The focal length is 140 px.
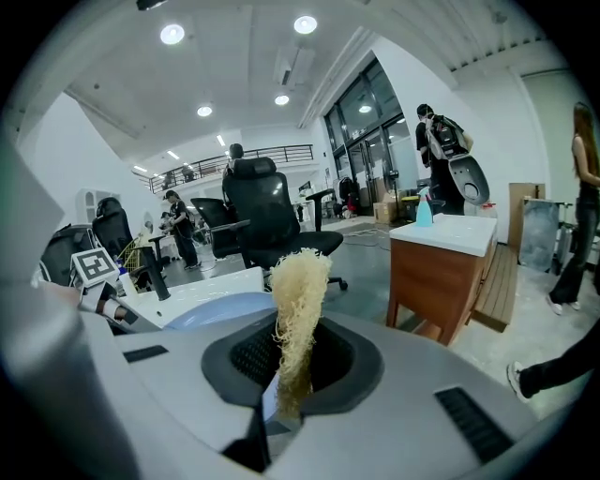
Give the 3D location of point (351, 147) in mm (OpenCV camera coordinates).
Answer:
(1690, -2968, 3966)

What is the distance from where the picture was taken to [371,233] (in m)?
2.345

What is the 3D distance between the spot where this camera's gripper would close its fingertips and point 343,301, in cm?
98.3

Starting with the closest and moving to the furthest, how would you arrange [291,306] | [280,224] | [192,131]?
1. [291,306]
2. [280,224]
3. [192,131]

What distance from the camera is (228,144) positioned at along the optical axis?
16.023ft

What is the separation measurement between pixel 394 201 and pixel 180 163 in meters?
7.617

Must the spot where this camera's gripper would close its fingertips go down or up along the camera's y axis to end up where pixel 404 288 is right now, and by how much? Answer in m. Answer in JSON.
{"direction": "down", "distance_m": 0.182}

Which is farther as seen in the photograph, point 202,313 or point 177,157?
point 177,157

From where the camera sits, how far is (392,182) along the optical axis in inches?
95.40

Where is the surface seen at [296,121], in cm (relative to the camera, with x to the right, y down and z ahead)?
(-8.9, -504.8, 503.5)

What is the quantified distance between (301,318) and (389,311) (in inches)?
33.59

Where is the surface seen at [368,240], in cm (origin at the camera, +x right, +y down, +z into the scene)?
(108.4, 1.8, 206.1)

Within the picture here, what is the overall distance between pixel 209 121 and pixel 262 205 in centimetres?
631.8

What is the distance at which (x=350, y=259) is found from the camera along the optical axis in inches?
61.48

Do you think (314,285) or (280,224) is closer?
(314,285)

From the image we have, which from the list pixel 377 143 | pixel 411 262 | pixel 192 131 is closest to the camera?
pixel 411 262

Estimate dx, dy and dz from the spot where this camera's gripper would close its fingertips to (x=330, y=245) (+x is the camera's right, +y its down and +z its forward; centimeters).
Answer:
(17.8, -2.1, 64.6)

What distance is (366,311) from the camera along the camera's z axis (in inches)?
31.39

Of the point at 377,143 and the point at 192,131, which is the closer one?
the point at 377,143

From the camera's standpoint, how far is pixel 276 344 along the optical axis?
7.3 centimetres

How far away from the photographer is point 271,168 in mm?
1080

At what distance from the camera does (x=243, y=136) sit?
488.3cm

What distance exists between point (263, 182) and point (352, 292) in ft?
3.625

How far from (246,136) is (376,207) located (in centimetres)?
565.3

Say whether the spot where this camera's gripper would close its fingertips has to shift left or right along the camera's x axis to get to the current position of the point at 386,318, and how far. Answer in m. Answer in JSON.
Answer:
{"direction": "right", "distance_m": 0.523}

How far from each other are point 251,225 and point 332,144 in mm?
5447

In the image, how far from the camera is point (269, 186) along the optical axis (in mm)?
1080
